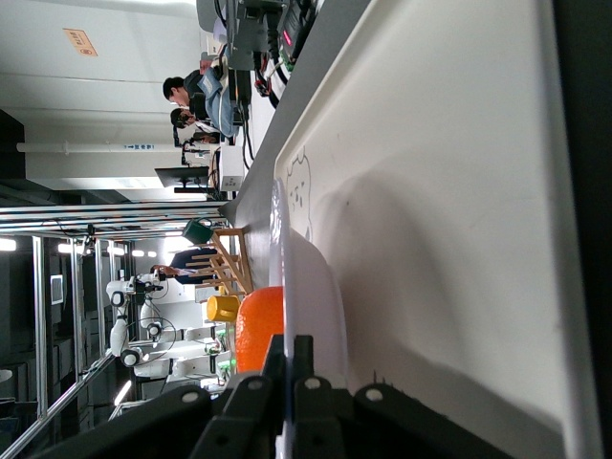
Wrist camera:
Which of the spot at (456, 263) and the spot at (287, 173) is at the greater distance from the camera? the spot at (287, 173)
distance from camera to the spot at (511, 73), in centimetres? 10.6 centimetres
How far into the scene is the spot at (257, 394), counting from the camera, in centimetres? 11.3 centimetres
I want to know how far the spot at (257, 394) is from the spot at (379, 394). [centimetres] 3.7 centimetres
